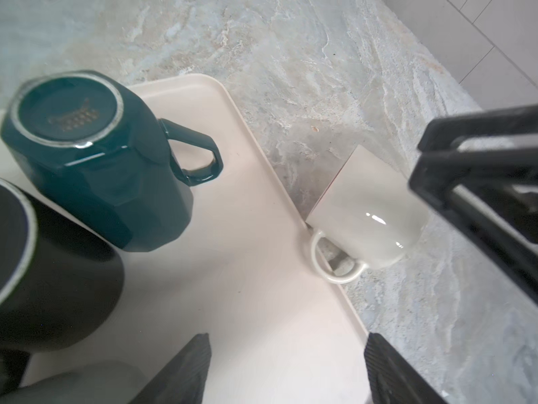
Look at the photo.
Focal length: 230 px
- required lateral move for the beige tray near column 230, row 282: Left
- required lateral move for the dark green mug near column 84, row 136: Left
- gripper line to the dark green mug near column 84, row 136, vertical (wrist cam): 7 cm up
- gripper advance to level with the beige tray near column 230, row 282: 9 cm
- TCP approach distance the dark green mug near column 84, row 136: 5 cm
